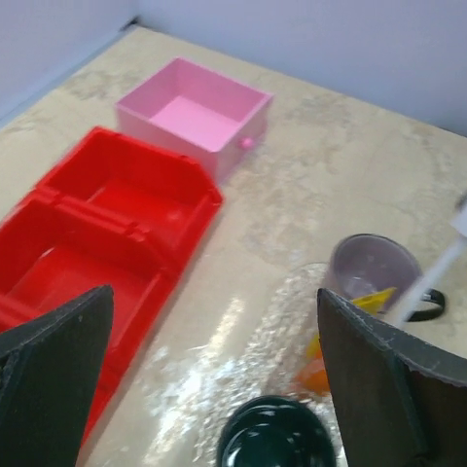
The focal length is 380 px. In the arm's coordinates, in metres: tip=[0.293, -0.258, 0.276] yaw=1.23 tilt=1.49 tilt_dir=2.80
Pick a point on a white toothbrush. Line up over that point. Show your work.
White toothbrush: at (443, 261)
Going straight down, the gripper lands at: (213, 428)
Gap right in the picture ≈ 0.145 m
Gap up in the picture ≈ 0.062 m
Picture right, in the arm's axes = (cos(yaw), sin(yaw)) = (cos(1.23), sin(1.23)) = (0.334, 0.942)
Picture up, in the arm's axes = (-sin(yaw), cos(yaw)) = (-0.942, 0.334)
Move = gap right * picture right + gap up * picture up = 0.145 * (0.334, 0.942) + 0.062 * (-0.942, 0.334) = (-0.010, 0.157) m
Goal = tip + move = (0.293, -0.258) + (-0.010, 0.157) = (0.283, -0.101) m
Distance to move = sqrt((-0.010)^2 + 0.157^2) = 0.157 m
Lined up to begin with (within 0.02 m)? 0.157 >= 0.02, so no
